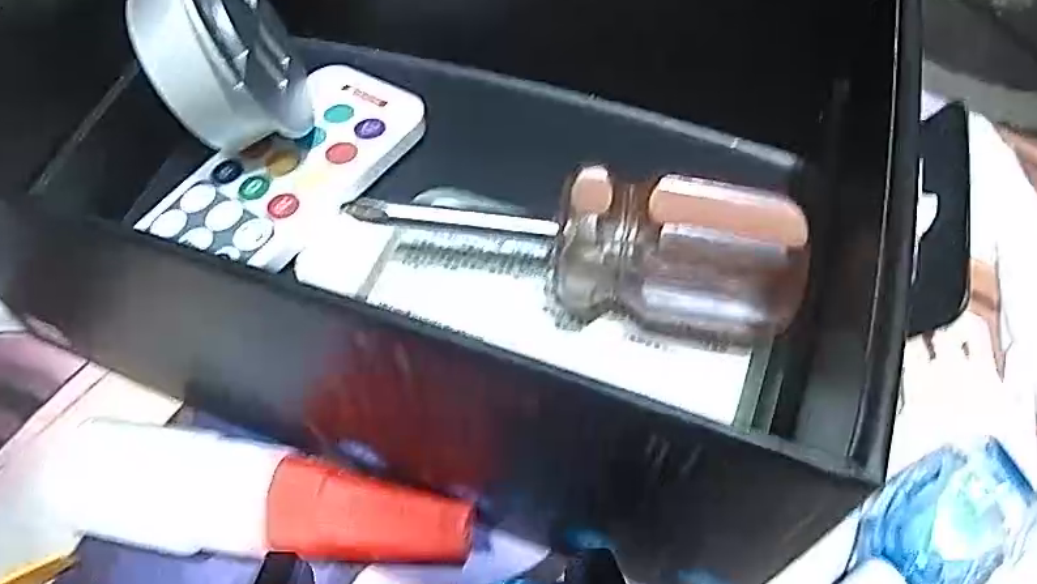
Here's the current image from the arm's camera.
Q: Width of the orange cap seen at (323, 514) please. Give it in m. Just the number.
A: 0.014
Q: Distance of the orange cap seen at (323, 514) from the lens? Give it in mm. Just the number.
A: 138
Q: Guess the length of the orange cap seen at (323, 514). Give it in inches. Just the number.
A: 1.4
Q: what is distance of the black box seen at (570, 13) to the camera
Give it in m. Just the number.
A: 0.172
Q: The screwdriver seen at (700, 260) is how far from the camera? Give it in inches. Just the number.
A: 4.9
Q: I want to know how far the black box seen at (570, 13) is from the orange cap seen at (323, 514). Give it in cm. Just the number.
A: 12.5
